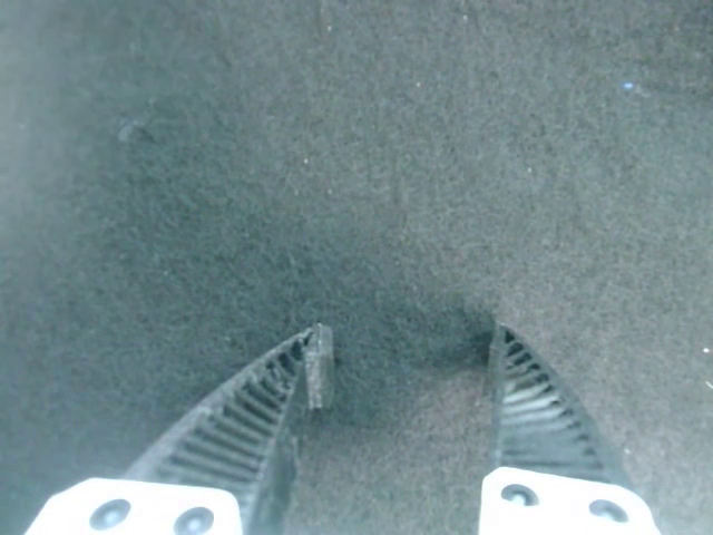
depth to point (353, 167): 0.14 m
point (70, 156) distance from point (137, 283): 0.04 m
point (281, 123) z-depth: 0.14 m
distance from camera to point (106, 122): 0.14 m
